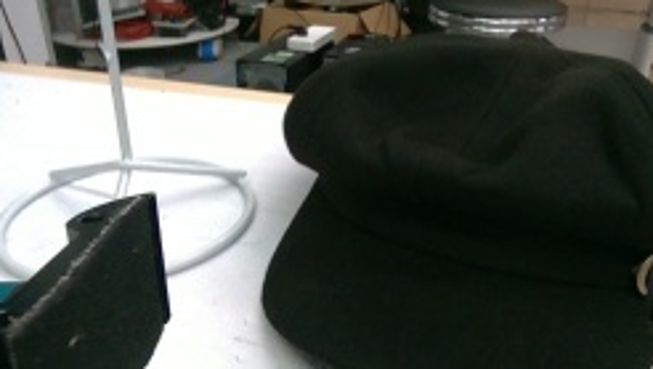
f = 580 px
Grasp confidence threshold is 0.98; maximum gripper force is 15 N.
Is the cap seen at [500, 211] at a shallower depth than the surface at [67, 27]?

yes

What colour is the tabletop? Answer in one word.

White

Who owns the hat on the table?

Can't tell from the photo

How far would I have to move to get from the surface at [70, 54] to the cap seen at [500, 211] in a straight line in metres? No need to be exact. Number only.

3.1

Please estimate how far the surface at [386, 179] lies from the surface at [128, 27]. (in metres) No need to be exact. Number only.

3.0

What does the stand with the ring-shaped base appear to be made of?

Painted or coated metal

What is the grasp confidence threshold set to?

0.98

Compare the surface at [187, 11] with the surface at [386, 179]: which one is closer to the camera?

surface at [386, 179]

